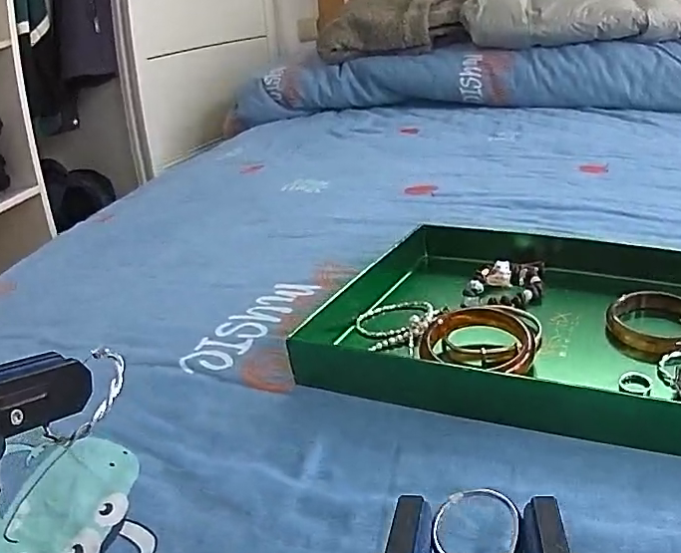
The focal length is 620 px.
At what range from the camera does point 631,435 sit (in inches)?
11.53

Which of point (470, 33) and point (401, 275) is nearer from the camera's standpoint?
point (401, 275)

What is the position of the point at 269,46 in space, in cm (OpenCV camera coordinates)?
(-28.6, -83.6, 213.3)

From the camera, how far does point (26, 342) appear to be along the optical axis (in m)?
0.580

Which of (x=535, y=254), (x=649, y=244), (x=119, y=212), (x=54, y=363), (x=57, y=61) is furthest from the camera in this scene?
(x=57, y=61)

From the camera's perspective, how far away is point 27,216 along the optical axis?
146.4 cm

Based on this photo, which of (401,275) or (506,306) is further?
(401,275)

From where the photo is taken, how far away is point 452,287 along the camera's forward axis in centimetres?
50.9

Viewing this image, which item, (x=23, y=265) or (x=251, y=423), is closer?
(x=251, y=423)

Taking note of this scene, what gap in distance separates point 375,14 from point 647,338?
4.234ft

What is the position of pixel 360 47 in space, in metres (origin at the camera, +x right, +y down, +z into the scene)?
(0.029, -0.572, 1.466)

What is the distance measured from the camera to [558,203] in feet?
2.212

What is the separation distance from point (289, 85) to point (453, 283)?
1.172 meters

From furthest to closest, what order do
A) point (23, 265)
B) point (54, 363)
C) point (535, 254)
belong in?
point (23, 265) > point (535, 254) > point (54, 363)

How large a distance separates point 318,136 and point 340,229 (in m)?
0.620

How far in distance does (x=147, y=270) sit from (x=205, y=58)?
4.440ft

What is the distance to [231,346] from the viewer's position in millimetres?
473

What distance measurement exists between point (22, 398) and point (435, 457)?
0.725ft

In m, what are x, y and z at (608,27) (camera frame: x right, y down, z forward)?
(0.566, -0.580, 1.208)

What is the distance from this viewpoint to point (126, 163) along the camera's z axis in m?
1.714

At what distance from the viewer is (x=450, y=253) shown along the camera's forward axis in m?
0.556

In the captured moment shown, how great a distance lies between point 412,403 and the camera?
363 millimetres

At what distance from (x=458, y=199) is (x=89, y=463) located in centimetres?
51.5
